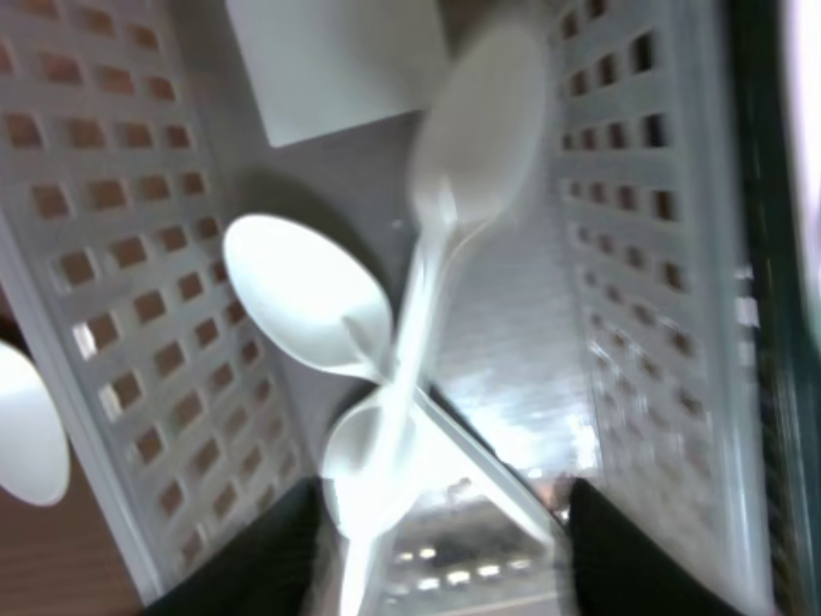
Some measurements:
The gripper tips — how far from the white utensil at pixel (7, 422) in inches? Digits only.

6.8

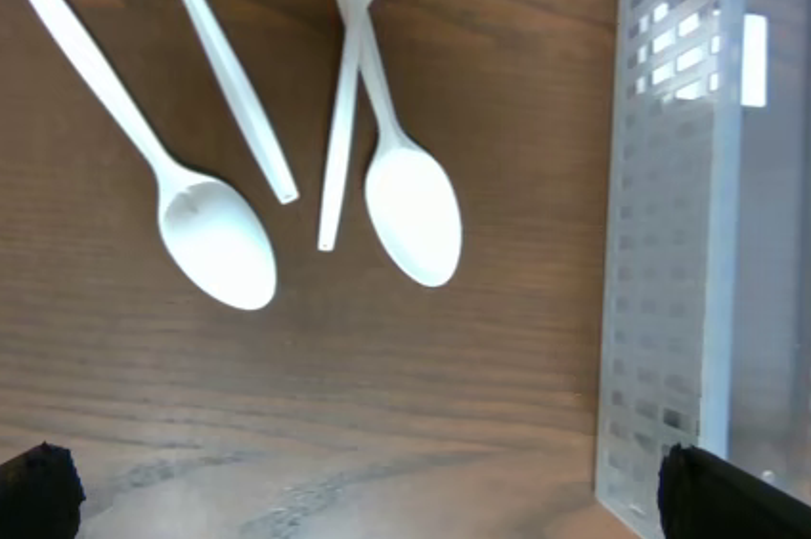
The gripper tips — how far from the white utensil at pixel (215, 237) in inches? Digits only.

6.7

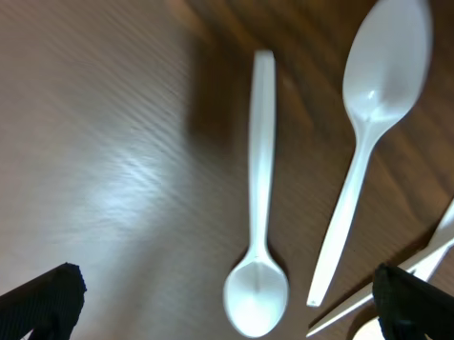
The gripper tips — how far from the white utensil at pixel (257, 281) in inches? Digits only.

3.5

